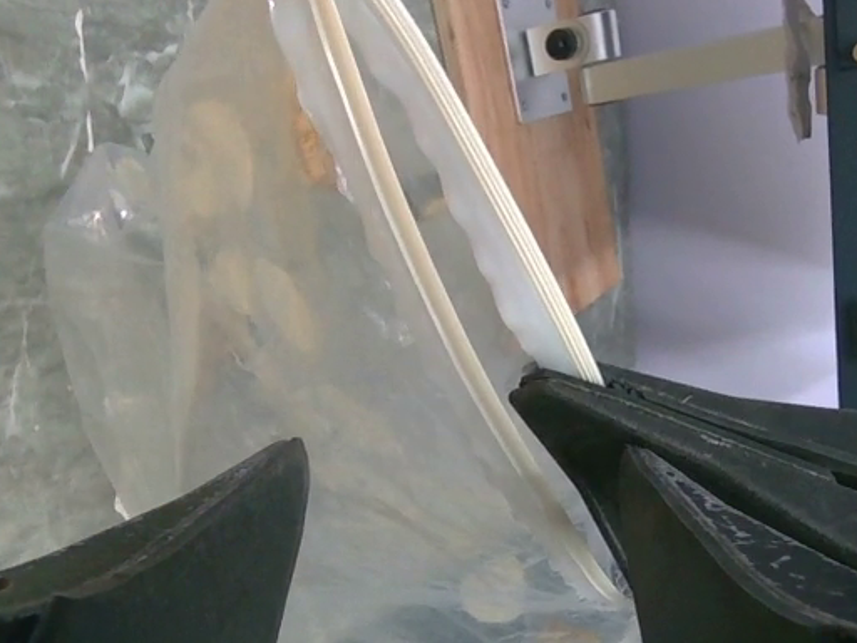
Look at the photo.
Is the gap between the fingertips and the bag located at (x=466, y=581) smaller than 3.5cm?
No.
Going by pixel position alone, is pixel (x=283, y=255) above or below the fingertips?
Above.
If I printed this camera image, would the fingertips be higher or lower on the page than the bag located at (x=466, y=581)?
Higher.
